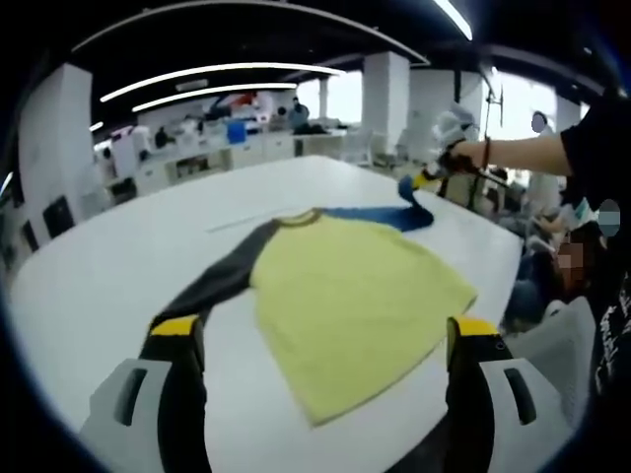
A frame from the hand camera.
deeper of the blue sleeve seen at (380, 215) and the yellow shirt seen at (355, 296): the blue sleeve
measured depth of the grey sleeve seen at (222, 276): 31.9 cm
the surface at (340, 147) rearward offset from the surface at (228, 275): 232.3 cm
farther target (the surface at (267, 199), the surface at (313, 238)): the surface at (267, 199)
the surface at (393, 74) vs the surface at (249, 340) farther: the surface at (393, 74)
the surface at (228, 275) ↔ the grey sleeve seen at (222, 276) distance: 1.1 cm
